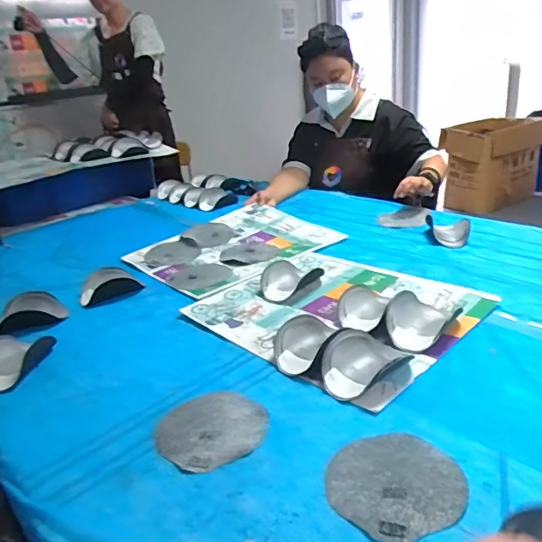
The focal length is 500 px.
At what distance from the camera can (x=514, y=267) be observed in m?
1.029

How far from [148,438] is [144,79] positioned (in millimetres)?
2325

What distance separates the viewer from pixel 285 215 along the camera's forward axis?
1.461 meters

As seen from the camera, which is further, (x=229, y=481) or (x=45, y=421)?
(x=45, y=421)

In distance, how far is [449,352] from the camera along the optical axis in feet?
2.500

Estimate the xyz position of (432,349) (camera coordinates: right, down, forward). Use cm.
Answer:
(25.0, 12.1, 76.8)

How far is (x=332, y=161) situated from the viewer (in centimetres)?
178.3

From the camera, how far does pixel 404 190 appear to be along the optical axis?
1362 mm

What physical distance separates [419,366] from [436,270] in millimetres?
357

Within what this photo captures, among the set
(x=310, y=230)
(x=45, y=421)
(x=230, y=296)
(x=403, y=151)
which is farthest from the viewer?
(x=403, y=151)

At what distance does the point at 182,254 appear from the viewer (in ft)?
4.330

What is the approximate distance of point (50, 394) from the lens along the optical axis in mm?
820

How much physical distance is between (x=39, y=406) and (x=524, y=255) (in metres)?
0.986

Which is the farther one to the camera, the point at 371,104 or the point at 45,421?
the point at 371,104

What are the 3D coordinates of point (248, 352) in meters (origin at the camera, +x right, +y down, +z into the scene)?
(-0.038, 0.136, 0.833)

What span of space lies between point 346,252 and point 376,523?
753 mm

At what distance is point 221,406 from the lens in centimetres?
70.7

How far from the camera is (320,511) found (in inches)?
20.96

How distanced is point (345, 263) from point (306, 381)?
418mm

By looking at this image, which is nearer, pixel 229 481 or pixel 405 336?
pixel 229 481

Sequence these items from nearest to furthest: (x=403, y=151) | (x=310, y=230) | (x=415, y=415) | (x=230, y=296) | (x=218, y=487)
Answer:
(x=218, y=487) → (x=415, y=415) → (x=230, y=296) → (x=310, y=230) → (x=403, y=151)

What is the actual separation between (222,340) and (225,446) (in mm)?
266

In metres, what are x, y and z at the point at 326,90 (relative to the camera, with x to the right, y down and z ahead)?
(0.181, -0.590, 1.623)
